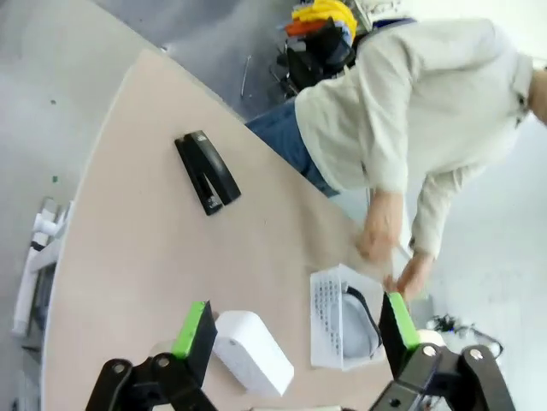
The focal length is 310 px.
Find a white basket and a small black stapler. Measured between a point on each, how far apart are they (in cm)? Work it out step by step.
White basket: pixel (327, 282), depth ≈ 62.4 cm
Small black stapler: pixel (206, 167), depth ≈ 41.3 cm
Difference in the image plane ≈ 28.4 cm
Depth difference = 62.4 - 41.3 = 21.1 cm
Total distance = √(difference in the image plane² + depth difference²) = √(28.4² + 21.1²) = 35.4 cm
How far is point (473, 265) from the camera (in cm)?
306.4
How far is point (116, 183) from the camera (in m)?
0.331
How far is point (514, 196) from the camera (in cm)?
256.3
